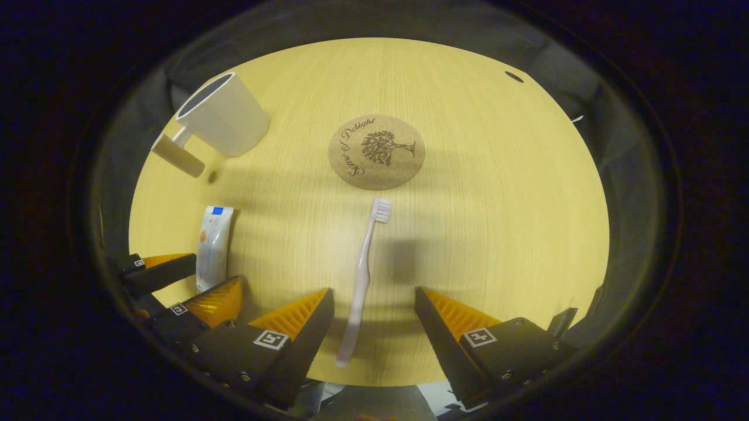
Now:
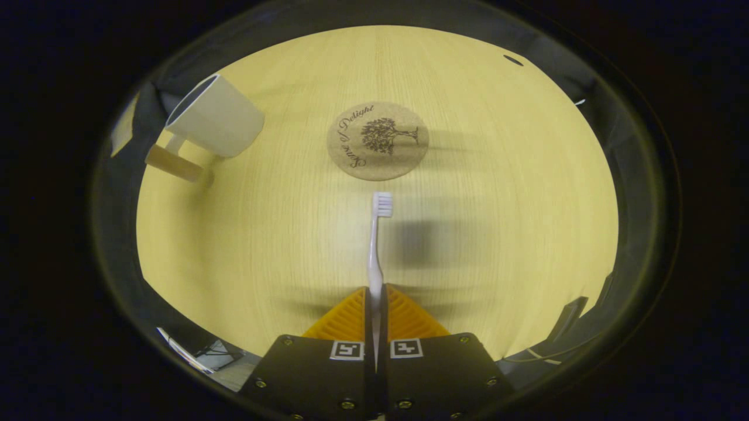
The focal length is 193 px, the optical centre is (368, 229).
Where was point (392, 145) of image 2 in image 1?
[390, 157]
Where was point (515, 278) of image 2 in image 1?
[502, 288]
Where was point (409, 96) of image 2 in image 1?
[411, 112]
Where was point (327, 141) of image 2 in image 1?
[329, 150]
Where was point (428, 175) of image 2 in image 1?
[422, 187]
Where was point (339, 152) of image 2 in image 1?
[339, 161]
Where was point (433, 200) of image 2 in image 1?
[426, 211]
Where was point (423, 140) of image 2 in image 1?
[419, 154]
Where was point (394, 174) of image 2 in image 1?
[390, 184]
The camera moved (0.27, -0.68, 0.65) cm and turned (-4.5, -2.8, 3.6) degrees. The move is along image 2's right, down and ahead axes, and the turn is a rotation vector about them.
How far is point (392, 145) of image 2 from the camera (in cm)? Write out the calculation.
In image 1: (390, 157)
Lens distortion: too large to triangulate
Depth by eye ≈ 17.1 cm
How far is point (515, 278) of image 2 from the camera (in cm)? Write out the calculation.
In image 1: (502, 288)
Lens distortion: too large to triangulate
Depth by eye ≈ 14.5 cm
